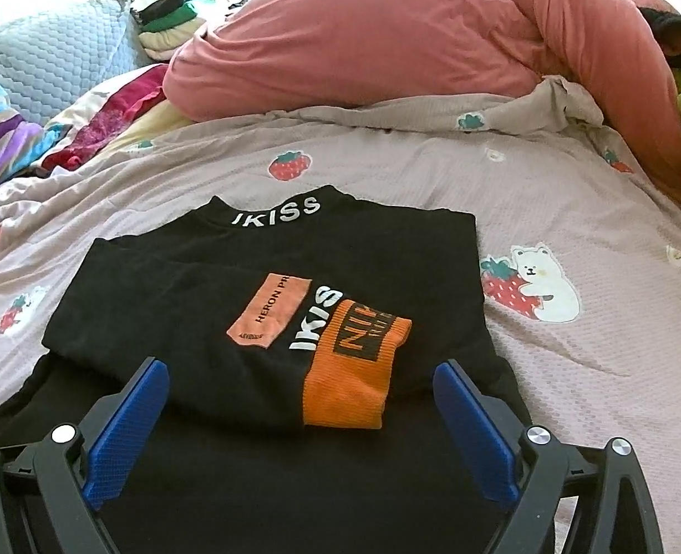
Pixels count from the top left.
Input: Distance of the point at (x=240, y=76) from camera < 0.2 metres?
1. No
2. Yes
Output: 1
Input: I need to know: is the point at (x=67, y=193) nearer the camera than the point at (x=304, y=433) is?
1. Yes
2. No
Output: 2
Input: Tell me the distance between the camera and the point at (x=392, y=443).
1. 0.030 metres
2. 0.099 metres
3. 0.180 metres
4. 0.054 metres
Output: 3
